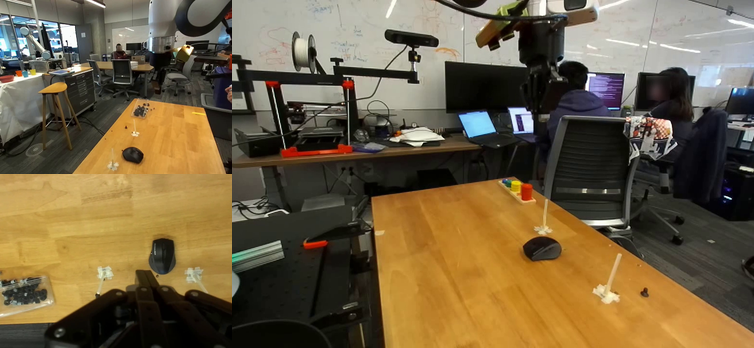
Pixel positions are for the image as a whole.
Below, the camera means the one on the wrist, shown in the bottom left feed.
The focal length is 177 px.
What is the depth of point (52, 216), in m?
0.495
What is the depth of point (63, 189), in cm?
46.8
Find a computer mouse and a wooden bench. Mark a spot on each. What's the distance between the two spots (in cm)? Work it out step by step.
Computer mouse: at (162, 256), depth ≈ 48.3 cm
Wooden bench: at (104, 234), depth ≈ 49.6 cm
Gap across the image ≈ 16.9 cm
Depth gap = 49.6 − 48.3 = 1.3 cm
Total distance = √(gap across the image² + depth gap²) = √(16.9² + 1.3²) = 16.9 cm
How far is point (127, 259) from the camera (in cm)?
51.4
